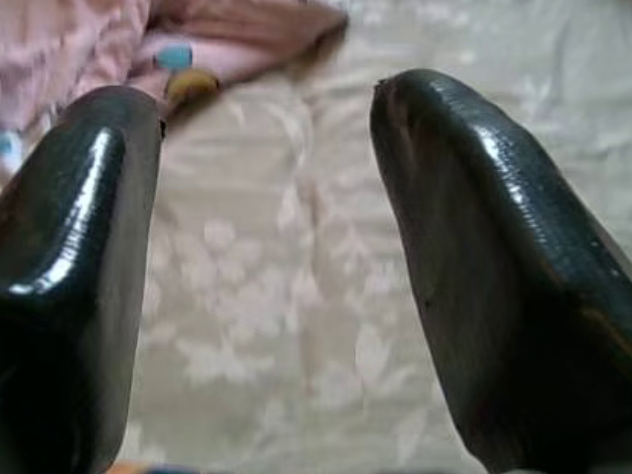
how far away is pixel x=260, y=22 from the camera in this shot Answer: 0.657 metres.
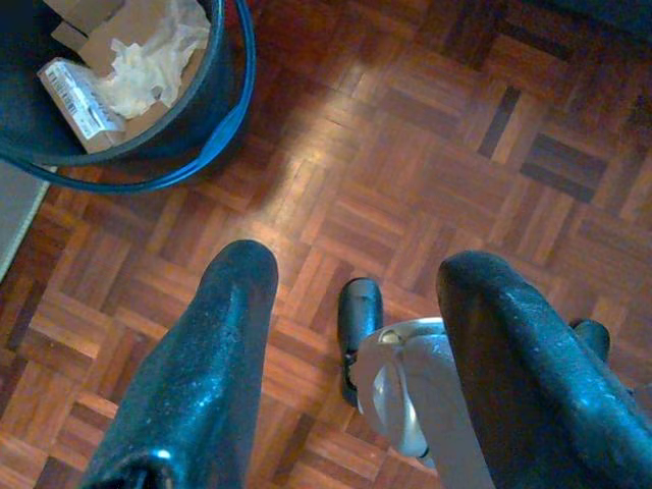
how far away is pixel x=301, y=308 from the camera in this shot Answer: 0.673 metres.
